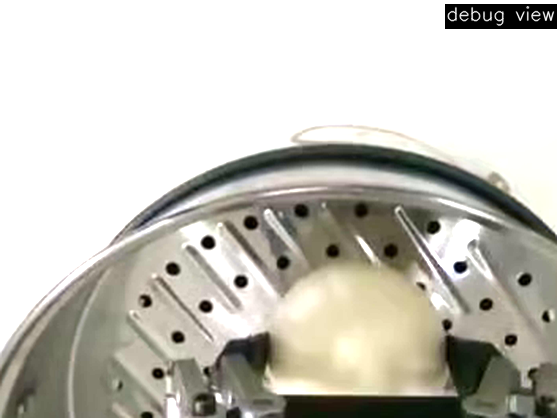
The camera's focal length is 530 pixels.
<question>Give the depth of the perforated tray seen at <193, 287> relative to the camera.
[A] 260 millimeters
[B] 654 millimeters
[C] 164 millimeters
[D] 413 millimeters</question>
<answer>[A] 260 millimeters</answer>
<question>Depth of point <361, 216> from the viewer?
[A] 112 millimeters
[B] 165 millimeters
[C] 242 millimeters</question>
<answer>[C] 242 millimeters</answer>
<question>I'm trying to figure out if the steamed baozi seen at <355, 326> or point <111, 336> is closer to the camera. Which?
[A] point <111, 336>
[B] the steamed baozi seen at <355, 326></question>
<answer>[B] the steamed baozi seen at <355, 326></answer>
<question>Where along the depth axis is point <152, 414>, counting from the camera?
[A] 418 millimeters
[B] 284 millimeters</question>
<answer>[B] 284 millimeters</answer>
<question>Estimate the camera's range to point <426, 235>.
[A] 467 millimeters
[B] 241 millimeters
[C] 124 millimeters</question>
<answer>[B] 241 millimeters</answer>
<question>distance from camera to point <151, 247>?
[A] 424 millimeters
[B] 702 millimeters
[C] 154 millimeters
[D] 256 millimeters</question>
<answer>[D] 256 millimeters</answer>
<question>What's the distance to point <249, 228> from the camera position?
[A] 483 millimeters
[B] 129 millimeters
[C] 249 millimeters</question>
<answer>[C] 249 millimeters</answer>
